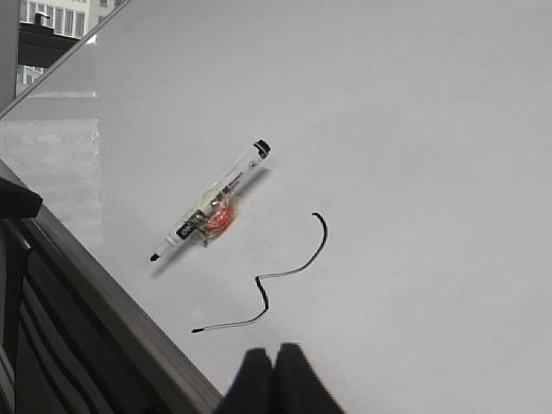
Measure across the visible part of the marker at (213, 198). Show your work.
True span ≈ 13.5 cm
Endpoints: (155, 260), (267, 143)
Apparent span = √((267 − 155)² + (260 − 143)²) = 162 px
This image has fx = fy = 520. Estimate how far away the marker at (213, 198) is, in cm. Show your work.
Depth = focal length × true span ÷ apparent span = 520 × 13.5 ÷ 162 = 43.3 cm
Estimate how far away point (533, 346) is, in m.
0.278
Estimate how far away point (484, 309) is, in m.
0.302
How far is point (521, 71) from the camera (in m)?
0.391
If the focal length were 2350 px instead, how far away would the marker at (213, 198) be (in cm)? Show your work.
Depth = focal length × true span ÷ apparent span = 2350 × 13.5 ÷ 162 = 195.8 cm
